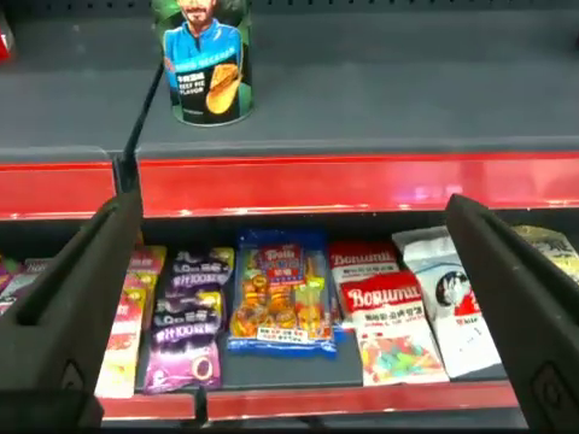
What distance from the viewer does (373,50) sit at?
1.347 ft

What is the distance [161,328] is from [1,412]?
0.579 meters

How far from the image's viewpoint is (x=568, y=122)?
0.310 meters

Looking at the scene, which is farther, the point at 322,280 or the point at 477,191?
the point at 322,280

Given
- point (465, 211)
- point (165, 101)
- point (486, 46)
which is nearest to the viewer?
point (465, 211)

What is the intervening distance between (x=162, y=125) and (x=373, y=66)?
0.208m

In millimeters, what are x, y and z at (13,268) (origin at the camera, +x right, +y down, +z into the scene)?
(-490, 91, 669)

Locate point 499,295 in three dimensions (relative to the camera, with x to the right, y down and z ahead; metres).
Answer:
(0.052, 0.020, 0.101)

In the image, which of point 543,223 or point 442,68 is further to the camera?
point 543,223

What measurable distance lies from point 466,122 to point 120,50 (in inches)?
13.28

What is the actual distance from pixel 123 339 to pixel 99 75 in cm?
38.6

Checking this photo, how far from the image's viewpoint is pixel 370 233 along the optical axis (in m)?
0.758

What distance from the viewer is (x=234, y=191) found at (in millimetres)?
271

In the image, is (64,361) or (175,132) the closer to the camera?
(64,361)

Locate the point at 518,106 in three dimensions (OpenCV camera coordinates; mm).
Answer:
(181, -88, 326)

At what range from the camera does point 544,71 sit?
37.8 cm

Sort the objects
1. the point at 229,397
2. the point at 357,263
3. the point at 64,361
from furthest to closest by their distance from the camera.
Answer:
the point at 357,263, the point at 229,397, the point at 64,361

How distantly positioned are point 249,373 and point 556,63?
1.691ft

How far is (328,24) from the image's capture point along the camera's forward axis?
1.531 ft

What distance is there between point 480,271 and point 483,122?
23.1cm

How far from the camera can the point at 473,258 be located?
0.378 feet

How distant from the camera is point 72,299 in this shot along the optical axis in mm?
80

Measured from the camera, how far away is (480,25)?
0.466 metres
